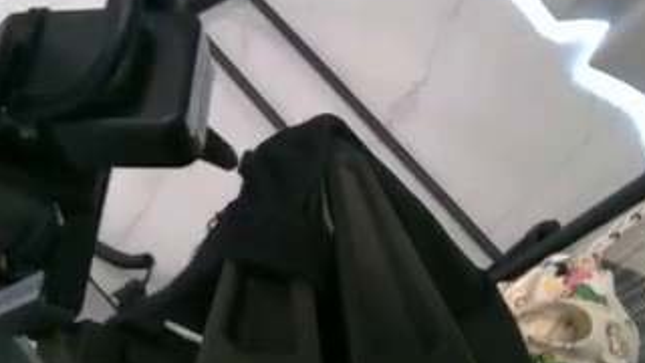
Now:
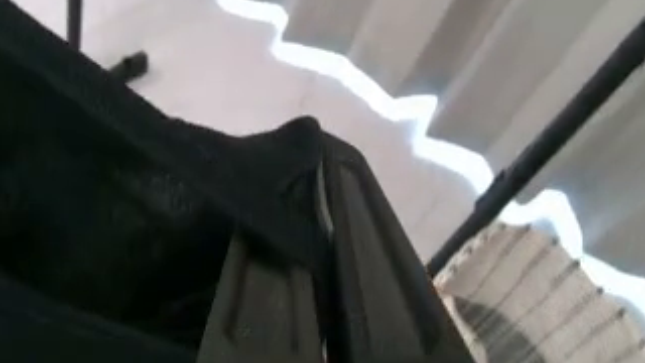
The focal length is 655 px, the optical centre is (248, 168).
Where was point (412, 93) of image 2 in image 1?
[581, 17]
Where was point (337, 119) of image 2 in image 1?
[490, 31]
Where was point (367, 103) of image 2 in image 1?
[529, 20]
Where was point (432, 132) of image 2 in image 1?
[596, 62]
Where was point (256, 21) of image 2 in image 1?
out of view
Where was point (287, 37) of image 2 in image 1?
out of view
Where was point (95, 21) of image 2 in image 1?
out of view
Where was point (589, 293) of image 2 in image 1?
out of view
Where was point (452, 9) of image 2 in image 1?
out of view
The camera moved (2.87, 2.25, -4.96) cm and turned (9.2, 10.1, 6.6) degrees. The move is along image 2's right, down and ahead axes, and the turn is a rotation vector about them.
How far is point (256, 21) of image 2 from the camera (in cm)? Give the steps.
In image 1: out of view, so can't triangulate
Estimated depth ≈ 152.5 cm
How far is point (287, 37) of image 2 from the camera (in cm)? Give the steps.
In image 1: out of view, so can't triangulate
Estimated depth ≈ 148.3 cm
